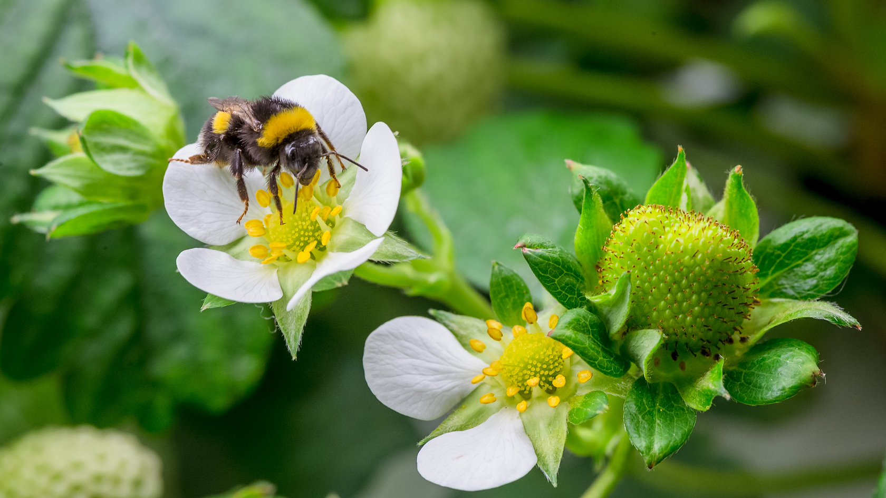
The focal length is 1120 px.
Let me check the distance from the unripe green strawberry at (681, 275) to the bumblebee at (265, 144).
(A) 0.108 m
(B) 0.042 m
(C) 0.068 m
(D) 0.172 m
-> (B) 0.042 m
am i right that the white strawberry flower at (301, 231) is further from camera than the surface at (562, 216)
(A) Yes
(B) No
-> (B) No
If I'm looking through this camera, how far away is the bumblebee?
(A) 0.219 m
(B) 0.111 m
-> (B) 0.111 m
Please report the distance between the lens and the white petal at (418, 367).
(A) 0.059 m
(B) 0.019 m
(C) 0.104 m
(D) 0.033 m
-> (C) 0.104 m
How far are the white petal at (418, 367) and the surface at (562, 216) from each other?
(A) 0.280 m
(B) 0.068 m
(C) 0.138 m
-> (B) 0.068 m
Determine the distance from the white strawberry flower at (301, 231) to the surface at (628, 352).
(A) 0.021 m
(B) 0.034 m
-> (B) 0.034 m
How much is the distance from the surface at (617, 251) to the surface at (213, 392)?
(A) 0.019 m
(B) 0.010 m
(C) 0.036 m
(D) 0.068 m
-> (D) 0.068 m
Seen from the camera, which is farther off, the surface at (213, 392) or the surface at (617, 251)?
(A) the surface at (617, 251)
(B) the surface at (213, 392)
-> (B) the surface at (213, 392)
